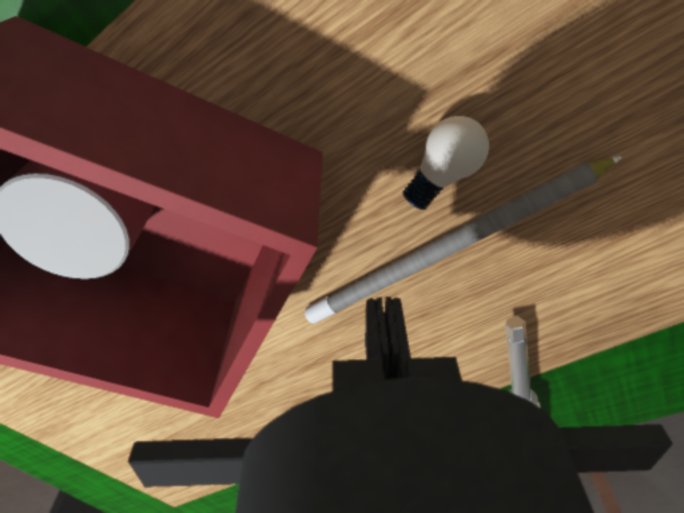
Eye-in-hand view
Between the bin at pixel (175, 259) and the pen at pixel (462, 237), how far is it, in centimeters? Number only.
12.7
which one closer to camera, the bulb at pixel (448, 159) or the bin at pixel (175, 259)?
bulb
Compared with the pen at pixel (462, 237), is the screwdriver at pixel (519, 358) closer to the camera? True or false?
false
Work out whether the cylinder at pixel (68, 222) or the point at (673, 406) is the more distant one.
point at (673, 406)
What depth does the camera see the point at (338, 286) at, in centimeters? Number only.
22.2
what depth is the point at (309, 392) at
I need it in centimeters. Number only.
27.4
